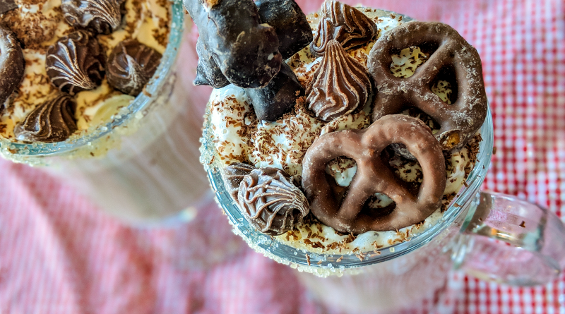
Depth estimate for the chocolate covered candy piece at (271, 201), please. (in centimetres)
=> around 19.7 centimetres
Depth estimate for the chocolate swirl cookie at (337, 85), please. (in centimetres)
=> around 19.8 centimetres
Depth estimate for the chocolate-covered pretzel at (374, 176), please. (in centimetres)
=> around 19.2 centimetres
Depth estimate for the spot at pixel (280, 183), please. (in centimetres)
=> around 19.8 centimetres
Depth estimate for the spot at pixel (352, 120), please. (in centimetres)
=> around 20.2 centimetres
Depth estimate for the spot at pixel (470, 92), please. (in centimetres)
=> around 19.5 centimetres
